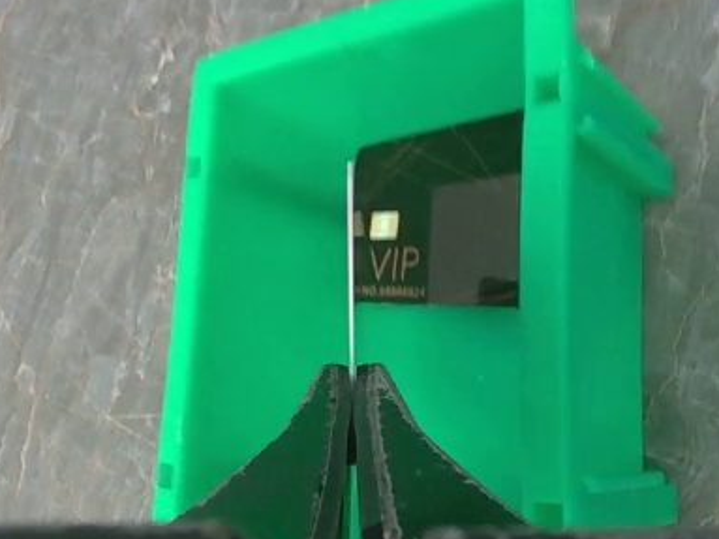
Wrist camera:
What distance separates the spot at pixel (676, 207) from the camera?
around 23.1 centimeters
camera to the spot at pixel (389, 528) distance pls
around 7.5 centimeters
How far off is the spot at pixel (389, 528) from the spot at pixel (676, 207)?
around 18.3 centimeters
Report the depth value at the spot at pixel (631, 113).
around 20.2 centimeters
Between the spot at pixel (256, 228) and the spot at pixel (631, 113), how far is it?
around 11.4 centimeters
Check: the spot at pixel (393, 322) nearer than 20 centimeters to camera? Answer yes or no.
no
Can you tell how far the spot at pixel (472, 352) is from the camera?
around 25.5 centimeters
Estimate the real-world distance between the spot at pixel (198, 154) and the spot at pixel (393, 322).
around 8.5 centimeters
